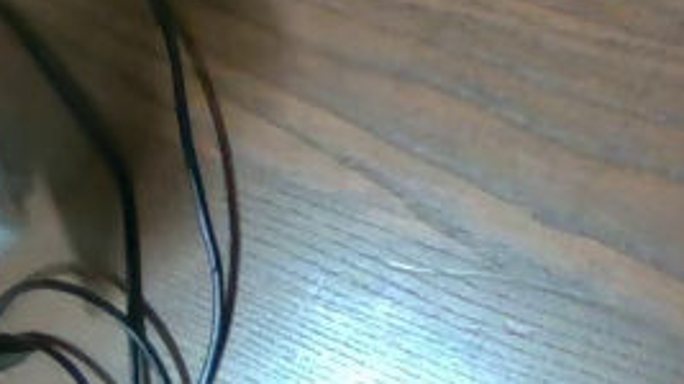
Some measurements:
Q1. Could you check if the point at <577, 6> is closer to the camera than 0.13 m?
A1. No

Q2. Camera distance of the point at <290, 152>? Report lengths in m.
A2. 0.32 m

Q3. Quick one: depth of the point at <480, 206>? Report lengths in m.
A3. 0.30 m

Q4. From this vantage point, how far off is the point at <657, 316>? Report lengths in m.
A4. 0.28 m

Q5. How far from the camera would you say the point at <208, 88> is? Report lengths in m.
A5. 0.34 m

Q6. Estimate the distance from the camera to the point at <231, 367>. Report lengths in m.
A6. 0.34 m

